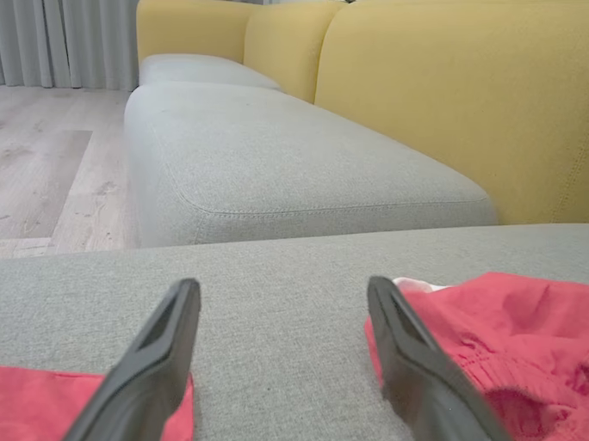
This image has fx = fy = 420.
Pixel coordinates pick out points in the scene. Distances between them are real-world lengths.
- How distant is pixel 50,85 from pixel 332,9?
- approximately 248 cm
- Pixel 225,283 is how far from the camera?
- approximately 30 cm
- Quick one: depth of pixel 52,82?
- approximately 310 cm
